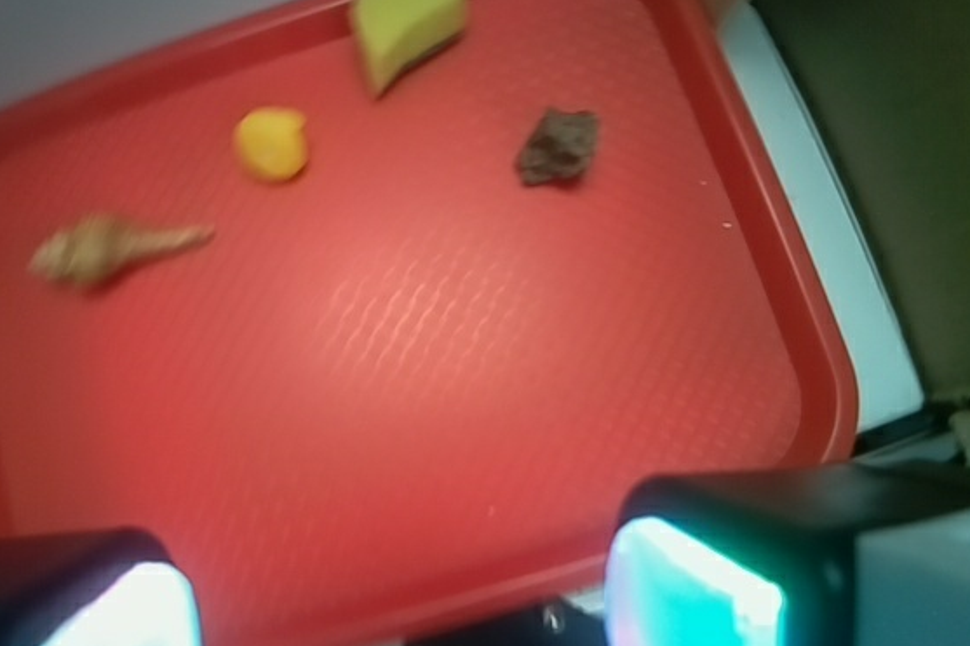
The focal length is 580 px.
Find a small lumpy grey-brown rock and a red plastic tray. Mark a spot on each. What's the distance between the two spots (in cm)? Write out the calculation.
Small lumpy grey-brown rock: at (559, 145), depth ≈ 24.9 cm
Red plastic tray: at (401, 387), depth ≈ 26.9 cm
Difference across the image ≈ 12.7 cm
Depth difference = 26.9 - 24.9 = 2.0 cm
Total distance = sqrt(difference across the image^2 + depth difference^2) = sqrt(12.7^2 + 2.0^2) = 12.9 cm
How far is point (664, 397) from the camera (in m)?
0.262
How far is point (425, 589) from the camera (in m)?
0.254
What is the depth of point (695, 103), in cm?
27.5
